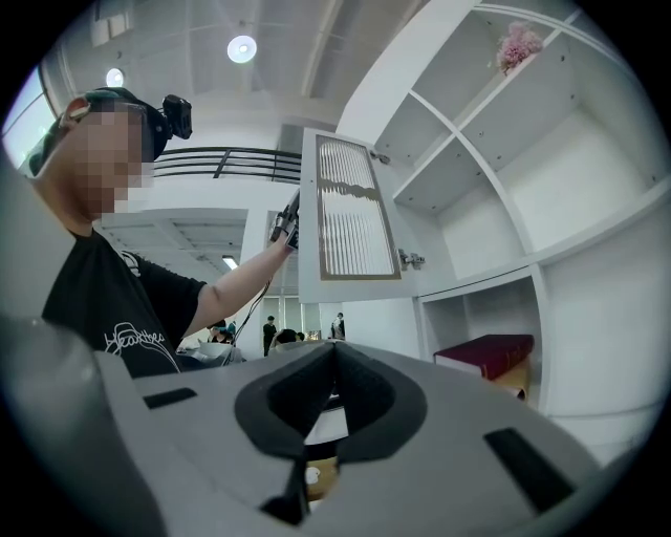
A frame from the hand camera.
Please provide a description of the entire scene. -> A person in a black T-shirt, with a device mounted on the head and the face pixelated, stands beside a white shelving unit and reaches toward an open cabinet door with a ribbed glass panel. The shelves hold pink flowers and a dark red, book-like object, while the dark jaws of a gripper occupy the foreground. Other people are visible in the background of the bright indoor space.
Depth estimate for the spot at x=466, y=304, please. (in inches) -> 16.8in.
Check whether the distance from the camera to the spot at x=361, y=352 exceeds 5in. -> No.
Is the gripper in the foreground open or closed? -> Closed, or nearly closed.
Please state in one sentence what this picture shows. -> The picture shows a wide-angle view past a gripper of a person in a black T-shirt reaching toward the open glass-panelled door of a white cabinet.
Find the depth of the spot at x=395, y=217. (in inches) -> 18.0in.
If I'm looking through this camera, how far away is the door at pixel x=351, y=215? (in inches) -> 16.0in.
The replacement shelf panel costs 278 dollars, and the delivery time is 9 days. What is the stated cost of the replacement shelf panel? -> The replacement shelf panel costs 278 dollars.
